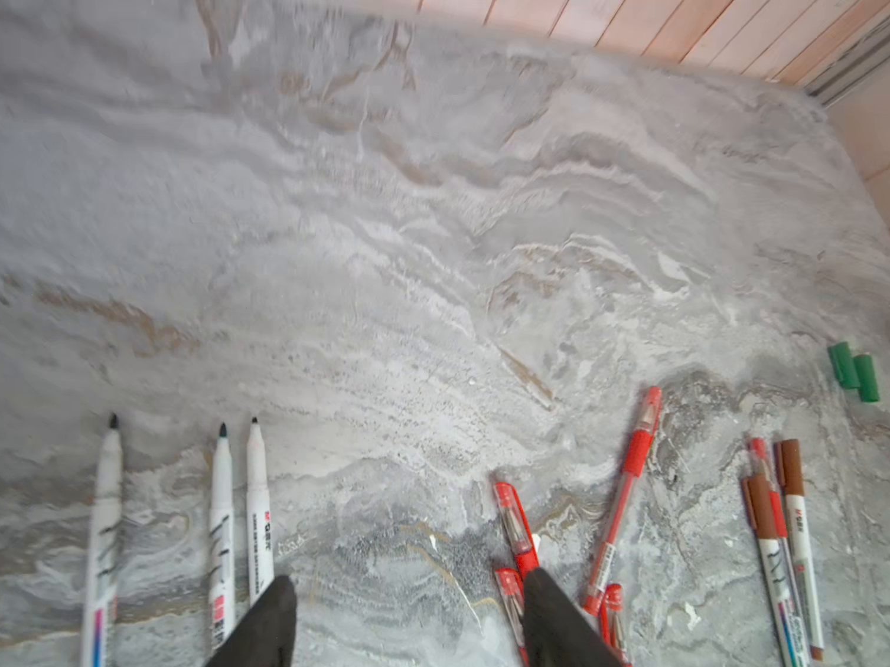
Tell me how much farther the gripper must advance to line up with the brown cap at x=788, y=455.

about 17.9 cm

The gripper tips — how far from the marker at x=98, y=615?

about 14.1 cm

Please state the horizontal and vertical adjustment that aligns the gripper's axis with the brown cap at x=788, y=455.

right by 29.1 cm; down by 11.0 cm

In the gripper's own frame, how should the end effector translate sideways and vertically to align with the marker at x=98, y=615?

left by 12.1 cm; down by 6.4 cm

